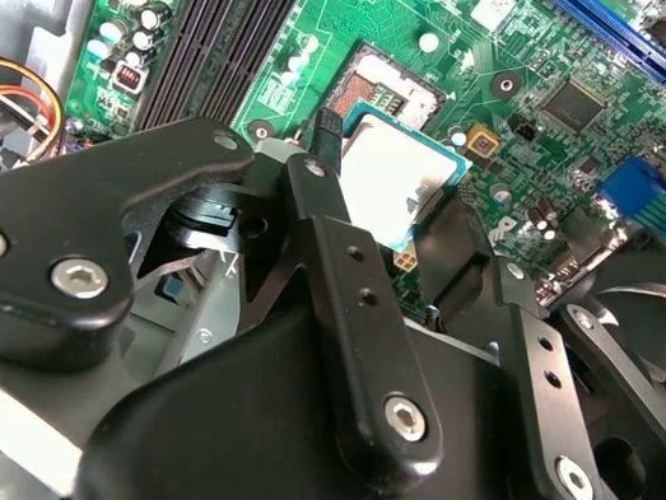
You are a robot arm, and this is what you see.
How far away from the viewer does the bare socket at (378,80) sit?
Answer:
About 20 cm.
How far is the surface at (80,70) from the bare socket at (378,80)?
Answer:
About 13 cm.
How much farther into the scene does the surface at (80,70) lie than the cpu at (392,171)?
Answer:
About 7 cm.
Give the 3D distance separating the cpu at (392,171) and the surface at (447,135).
Answer:
About 8 cm.
what depth is the surface at (452,121) at
Answer:
About 21 cm.
Which is further into the scene, the surface at (632,224) or the surface at (586,487)?
Answer:
The surface at (632,224).
Find the distance between the surface at (447,135) and the camera.
Answer:
About 21 cm.
Compute the depth of the surface at (507,111) in camera coordinates.
Answer:
About 21 cm.
